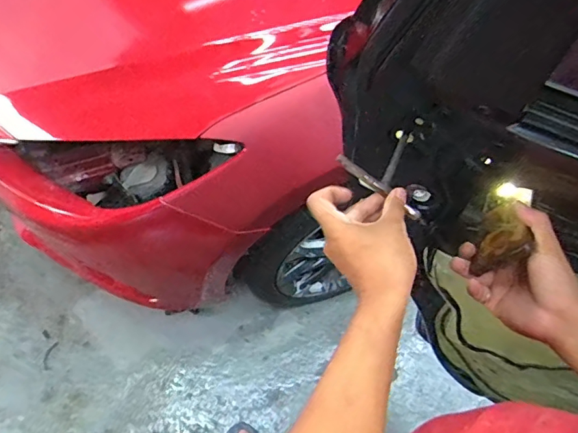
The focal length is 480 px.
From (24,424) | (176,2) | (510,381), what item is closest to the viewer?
(510,381)

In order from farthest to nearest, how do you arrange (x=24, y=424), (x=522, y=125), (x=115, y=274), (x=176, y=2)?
(x=24, y=424), (x=115, y=274), (x=176, y=2), (x=522, y=125)

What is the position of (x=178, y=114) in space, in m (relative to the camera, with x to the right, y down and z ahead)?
(-0.217, -0.201, 0.938)

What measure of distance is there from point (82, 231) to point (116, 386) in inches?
23.57

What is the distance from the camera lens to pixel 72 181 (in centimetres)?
121.0

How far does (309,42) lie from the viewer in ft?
2.854

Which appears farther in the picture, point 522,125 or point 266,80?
point 266,80

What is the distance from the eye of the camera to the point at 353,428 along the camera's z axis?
0.392m

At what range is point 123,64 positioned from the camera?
947 millimetres

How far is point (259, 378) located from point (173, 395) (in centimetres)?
25.6

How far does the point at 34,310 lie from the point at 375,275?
1.446 m

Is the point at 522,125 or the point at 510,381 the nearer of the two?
the point at 522,125

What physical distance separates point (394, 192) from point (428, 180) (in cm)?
9.3

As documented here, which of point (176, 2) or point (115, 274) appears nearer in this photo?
point (176, 2)

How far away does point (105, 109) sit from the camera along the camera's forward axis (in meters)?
0.943

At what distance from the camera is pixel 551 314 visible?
49.3 cm

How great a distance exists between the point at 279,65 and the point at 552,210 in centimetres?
55.3

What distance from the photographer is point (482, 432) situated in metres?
0.394

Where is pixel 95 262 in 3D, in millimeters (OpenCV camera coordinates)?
(-490, 117, 1204)

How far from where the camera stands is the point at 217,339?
1.480 metres

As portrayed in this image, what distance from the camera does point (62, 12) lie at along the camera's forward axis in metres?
1.046

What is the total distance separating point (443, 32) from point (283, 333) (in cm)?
121.3

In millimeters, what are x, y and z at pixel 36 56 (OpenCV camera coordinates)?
(-552, -351, 1043)
